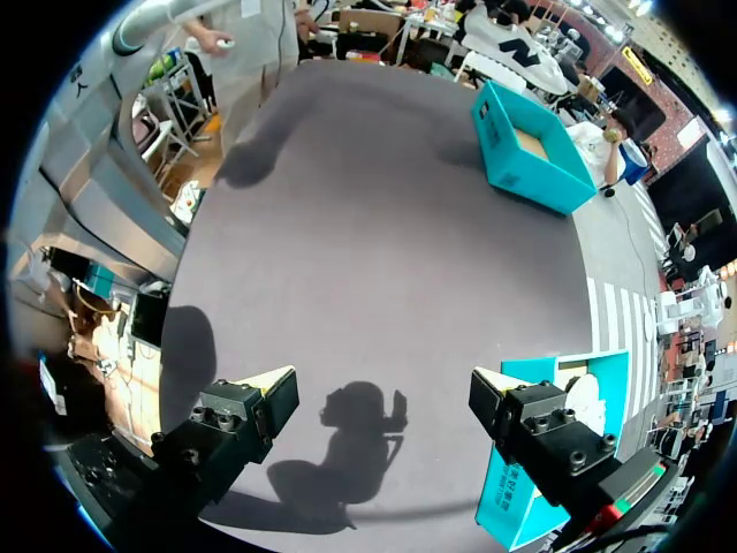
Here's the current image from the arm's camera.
- Depth of the surface at <431, 301> from the viewer?
- ~413mm
- Could you figure out which of the surface at <380, 429> and the surface at <574, 373> is farther away?
- the surface at <574, 373>
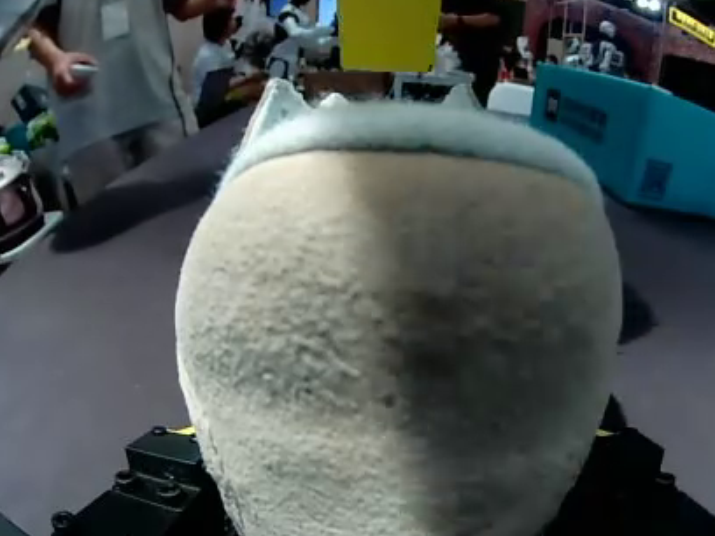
- Depth of the surface at <584, 18> from the viewer?
- ~3867mm
- Could you figure out which of the surface at <668, 466> and the surface at <633, 233> is farther away?
- the surface at <633, 233>
